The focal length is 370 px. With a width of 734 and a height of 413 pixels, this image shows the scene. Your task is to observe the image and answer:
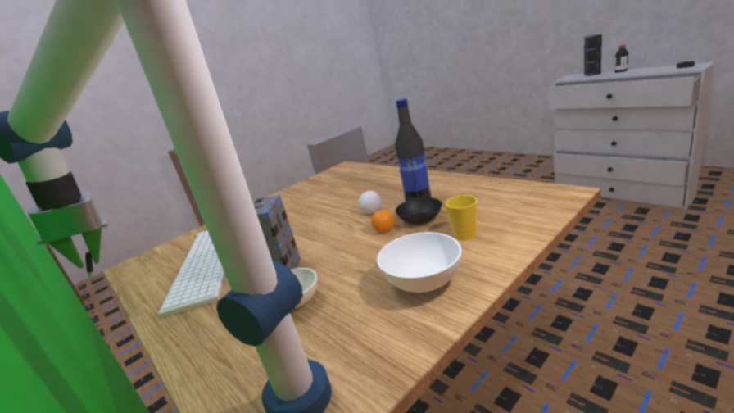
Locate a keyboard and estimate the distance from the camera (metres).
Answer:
(196, 279), 0.915 metres

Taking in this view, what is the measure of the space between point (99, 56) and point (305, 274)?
52.3cm

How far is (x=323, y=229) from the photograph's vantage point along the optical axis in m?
1.07

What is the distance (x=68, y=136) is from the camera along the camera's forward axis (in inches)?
22.98

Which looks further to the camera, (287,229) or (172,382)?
(287,229)

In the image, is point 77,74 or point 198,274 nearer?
point 77,74

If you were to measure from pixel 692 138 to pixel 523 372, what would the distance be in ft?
5.05

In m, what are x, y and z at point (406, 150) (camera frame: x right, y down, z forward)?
(0.105, -0.149, 0.986)

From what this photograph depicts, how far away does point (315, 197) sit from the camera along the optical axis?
1323mm

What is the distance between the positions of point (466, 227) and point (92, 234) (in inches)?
28.42

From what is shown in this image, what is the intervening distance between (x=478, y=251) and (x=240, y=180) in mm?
558

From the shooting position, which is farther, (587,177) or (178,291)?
(587,177)

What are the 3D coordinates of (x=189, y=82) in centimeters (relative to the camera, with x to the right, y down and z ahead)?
(-16.4, -11.5, 34.4)

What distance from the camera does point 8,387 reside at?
0.30 meters

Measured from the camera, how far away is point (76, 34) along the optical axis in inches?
14.63

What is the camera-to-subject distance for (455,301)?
66.6cm

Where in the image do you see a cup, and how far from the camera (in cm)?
(463, 216), 81.5 cm

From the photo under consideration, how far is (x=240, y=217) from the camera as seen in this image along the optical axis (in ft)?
1.32

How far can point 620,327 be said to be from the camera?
1381 millimetres

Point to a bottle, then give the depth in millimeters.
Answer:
(410, 156), 990 millimeters

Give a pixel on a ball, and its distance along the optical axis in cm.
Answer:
[369,201], 105.4 cm
